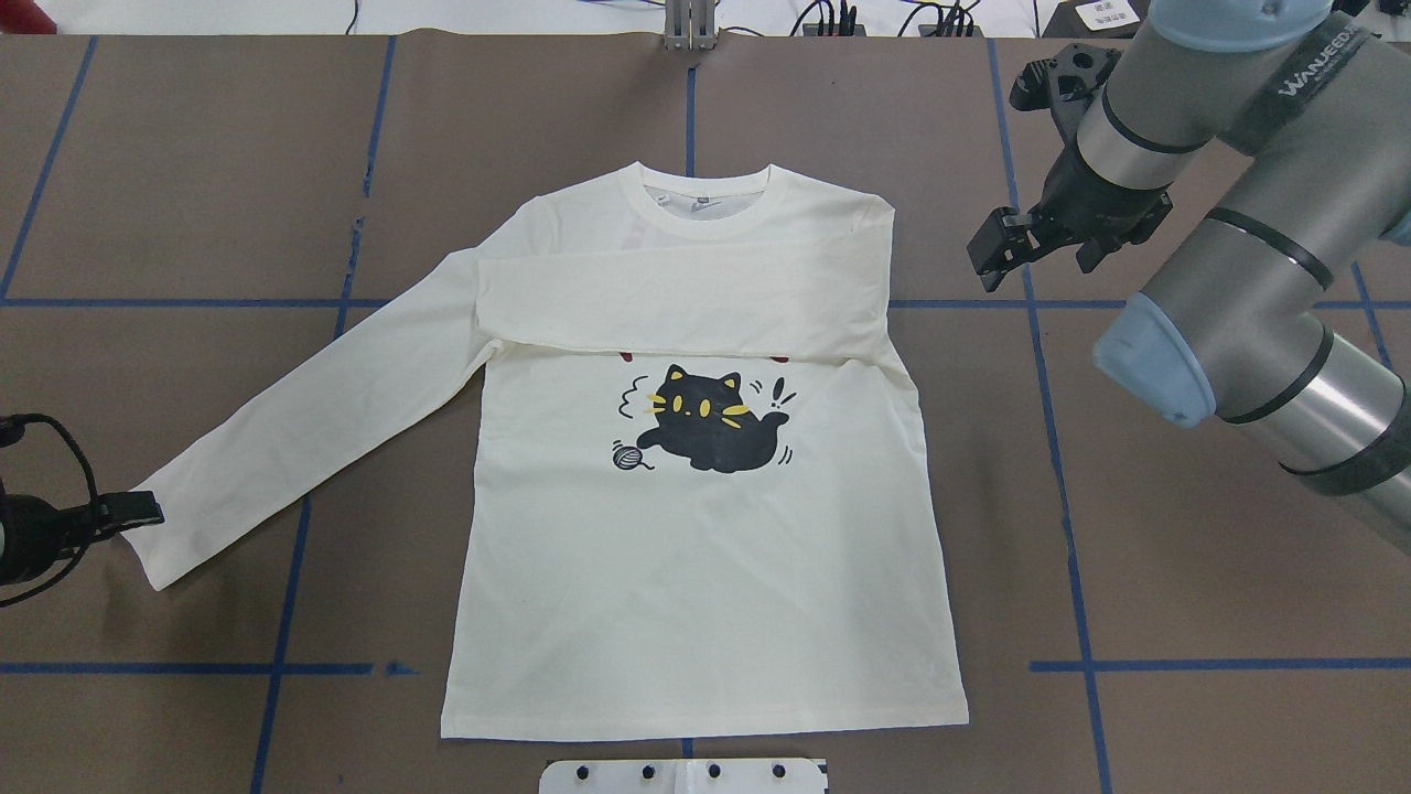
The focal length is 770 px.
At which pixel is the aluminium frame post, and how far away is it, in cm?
(689, 25), 99.3 cm
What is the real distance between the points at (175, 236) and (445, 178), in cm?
32.6
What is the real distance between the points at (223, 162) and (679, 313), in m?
0.61
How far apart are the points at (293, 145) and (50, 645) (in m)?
0.61
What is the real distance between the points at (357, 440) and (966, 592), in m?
0.66
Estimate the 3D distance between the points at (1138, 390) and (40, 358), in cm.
107.8
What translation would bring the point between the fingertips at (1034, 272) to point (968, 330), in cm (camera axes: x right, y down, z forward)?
0.7, 3.5, 19.8
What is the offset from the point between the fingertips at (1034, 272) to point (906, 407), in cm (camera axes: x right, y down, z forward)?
-7.5, 12.4, 15.8
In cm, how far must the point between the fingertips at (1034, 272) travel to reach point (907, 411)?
21.6
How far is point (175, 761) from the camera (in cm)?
71.7
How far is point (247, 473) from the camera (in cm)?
82.0
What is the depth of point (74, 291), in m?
0.90
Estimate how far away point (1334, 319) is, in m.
0.90
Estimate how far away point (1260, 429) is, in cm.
44.6
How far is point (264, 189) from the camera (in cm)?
94.5
